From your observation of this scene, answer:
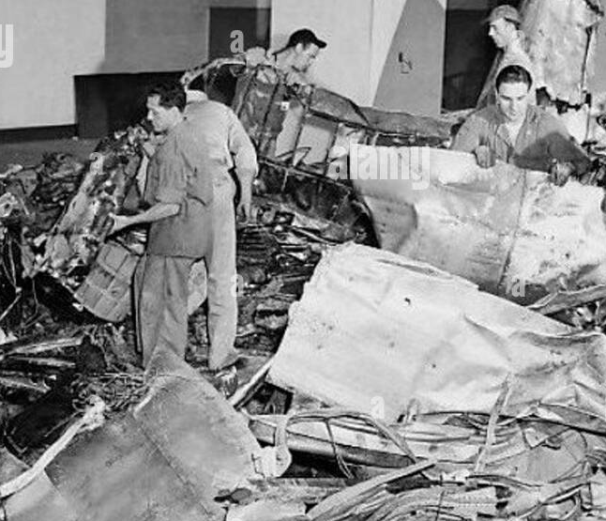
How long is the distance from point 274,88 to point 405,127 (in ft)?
3.73

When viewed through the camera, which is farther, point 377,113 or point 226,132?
point 377,113

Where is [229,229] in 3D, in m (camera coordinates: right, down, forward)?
(-0.45, -0.19, 8.92)

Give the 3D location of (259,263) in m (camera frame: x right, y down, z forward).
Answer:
(-0.30, 0.02, 9.89)

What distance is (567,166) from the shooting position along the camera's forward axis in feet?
31.0

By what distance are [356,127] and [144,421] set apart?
6669 millimetres

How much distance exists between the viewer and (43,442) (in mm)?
5878

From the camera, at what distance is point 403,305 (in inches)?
265

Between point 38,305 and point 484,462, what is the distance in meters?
4.10

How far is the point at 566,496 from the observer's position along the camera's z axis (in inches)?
263

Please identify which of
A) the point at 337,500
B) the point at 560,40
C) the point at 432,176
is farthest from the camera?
the point at 560,40

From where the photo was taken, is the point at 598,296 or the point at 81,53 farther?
the point at 81,53

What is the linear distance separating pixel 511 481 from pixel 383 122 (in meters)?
6.07

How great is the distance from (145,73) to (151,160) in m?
14.0

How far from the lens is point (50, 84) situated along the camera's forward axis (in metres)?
21.4

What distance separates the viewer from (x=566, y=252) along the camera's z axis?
8085mm

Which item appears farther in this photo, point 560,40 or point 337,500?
point 560,40

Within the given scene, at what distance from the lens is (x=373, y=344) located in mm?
6639

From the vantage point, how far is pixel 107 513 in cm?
561

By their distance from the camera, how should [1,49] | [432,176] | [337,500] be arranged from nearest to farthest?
[337,500] < [432,176] < [1,49]

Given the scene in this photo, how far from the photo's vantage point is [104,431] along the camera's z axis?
19.2 ft

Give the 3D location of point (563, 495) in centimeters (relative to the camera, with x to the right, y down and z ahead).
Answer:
(120, 108, 665)

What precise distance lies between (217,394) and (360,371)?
33.5 inches
